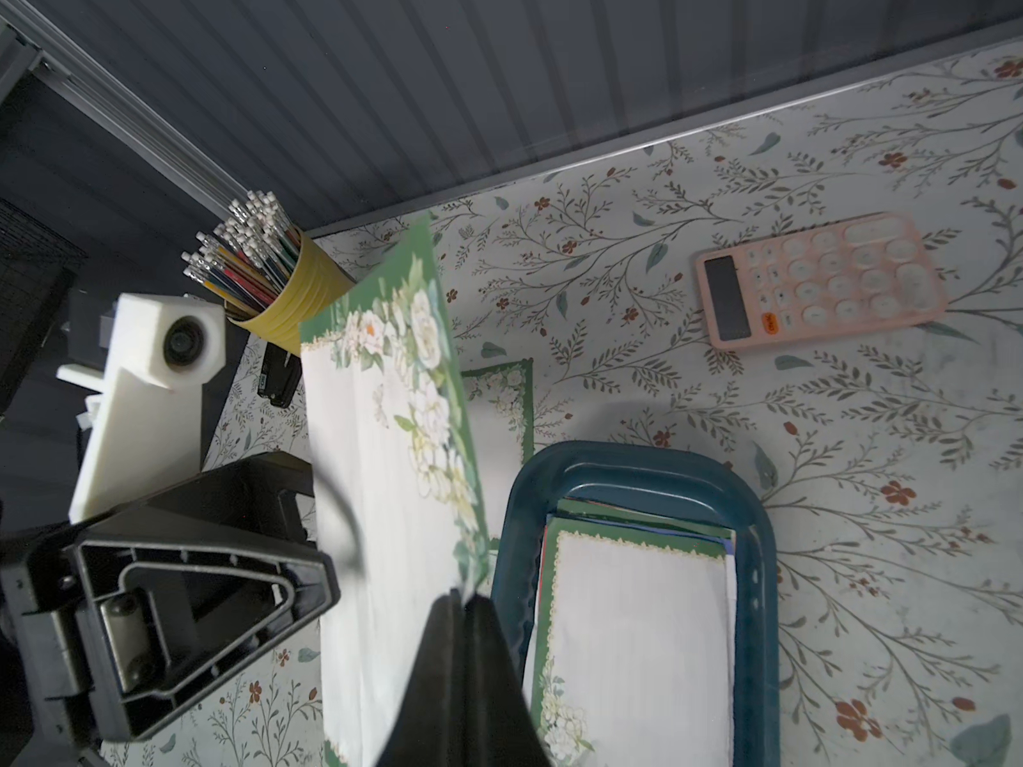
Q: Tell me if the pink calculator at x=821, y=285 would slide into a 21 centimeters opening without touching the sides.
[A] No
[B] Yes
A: B
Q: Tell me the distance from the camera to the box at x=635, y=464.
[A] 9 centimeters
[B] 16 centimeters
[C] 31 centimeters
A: C
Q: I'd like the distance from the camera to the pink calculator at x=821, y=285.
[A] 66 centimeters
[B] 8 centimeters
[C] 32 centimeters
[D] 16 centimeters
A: C
